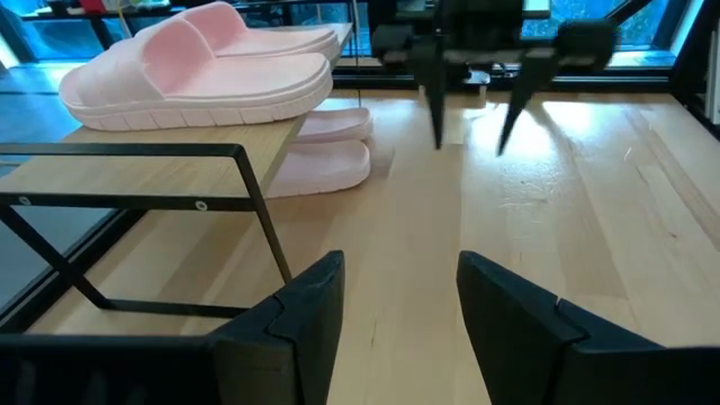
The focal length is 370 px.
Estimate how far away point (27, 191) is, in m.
0.23
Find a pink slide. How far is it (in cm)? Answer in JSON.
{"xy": [155, 83], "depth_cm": 27.5}
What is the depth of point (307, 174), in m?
0.45
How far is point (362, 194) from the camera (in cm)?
45.3
